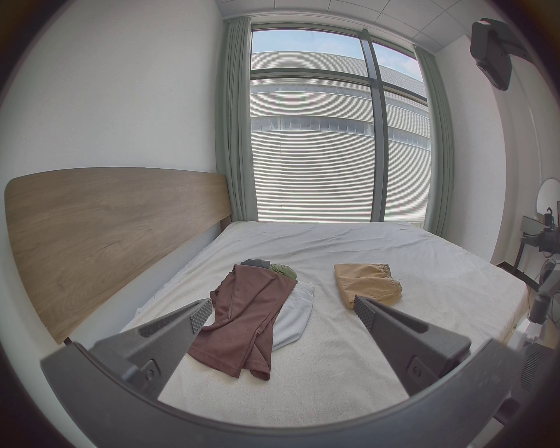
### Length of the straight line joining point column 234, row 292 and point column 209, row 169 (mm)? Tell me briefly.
Roughly 1103 millimetres.

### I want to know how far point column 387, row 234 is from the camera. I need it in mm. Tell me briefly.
1079 millimetres from the camera.

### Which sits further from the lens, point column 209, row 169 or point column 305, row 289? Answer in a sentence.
Point column 209, row 169 is further.

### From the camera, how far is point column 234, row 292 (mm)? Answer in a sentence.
It's 459 millimetres away.

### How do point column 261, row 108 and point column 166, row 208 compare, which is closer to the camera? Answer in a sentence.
The closer one is point column 166, row 208.

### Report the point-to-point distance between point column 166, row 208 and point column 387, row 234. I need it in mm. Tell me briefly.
About 1499 millimetres apart.

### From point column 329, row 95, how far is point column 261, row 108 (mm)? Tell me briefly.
About 748 millimetres.

